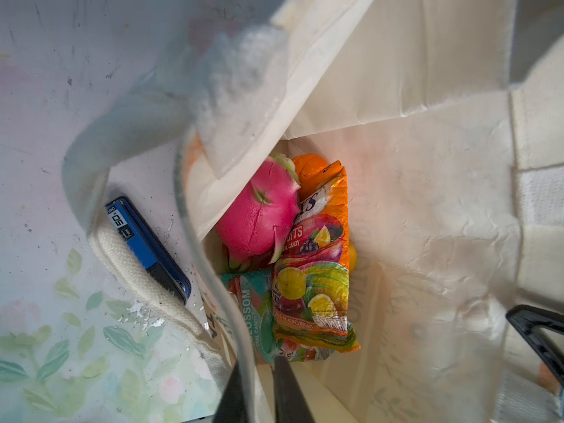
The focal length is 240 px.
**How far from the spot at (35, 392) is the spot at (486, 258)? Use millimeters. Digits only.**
510

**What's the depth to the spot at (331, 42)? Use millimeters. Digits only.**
75

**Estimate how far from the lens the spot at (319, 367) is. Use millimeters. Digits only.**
263

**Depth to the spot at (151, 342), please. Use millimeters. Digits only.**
311

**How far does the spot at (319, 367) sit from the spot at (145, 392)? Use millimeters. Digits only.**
259

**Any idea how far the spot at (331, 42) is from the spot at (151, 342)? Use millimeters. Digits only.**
381

